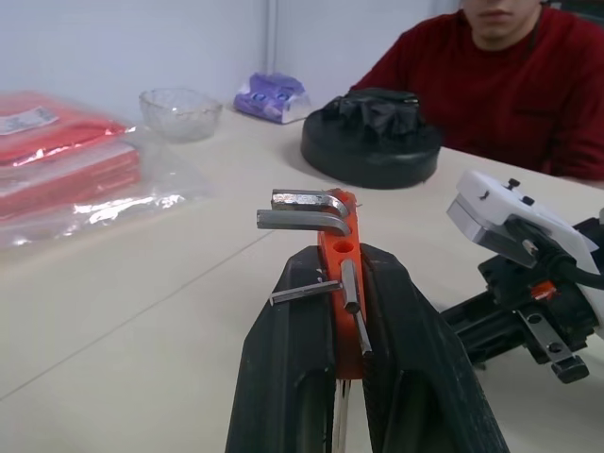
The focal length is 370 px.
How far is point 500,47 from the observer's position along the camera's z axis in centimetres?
73.4

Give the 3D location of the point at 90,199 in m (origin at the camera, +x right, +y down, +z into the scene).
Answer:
(-0.192, -0.027, 0.335)

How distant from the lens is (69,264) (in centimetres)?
29.1

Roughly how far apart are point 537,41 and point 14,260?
891mm

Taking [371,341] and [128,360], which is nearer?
[371,341]

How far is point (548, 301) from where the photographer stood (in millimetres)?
178

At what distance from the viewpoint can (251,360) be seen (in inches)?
2.40

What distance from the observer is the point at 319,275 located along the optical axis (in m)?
0.076

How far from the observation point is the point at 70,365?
21.3cm

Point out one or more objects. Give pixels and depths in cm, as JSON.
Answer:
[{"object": "hex key holder", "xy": [343, 248], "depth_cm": 8.1}]

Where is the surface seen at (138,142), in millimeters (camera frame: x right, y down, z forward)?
(-171, -90, 387)

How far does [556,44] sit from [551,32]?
1.03 inches

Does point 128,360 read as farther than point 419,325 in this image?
Yes

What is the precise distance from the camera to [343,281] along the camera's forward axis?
0.071m

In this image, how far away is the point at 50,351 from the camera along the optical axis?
22.0 centimetres

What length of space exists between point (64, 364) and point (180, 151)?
1.138 feet

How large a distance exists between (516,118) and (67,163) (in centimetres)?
79.2
